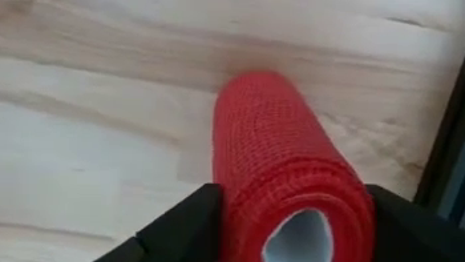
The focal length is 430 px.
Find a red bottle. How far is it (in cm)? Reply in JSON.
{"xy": [288, 192], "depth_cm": 8.8}
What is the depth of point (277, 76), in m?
0.170
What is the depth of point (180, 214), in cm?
8.4
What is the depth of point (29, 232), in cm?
19.6
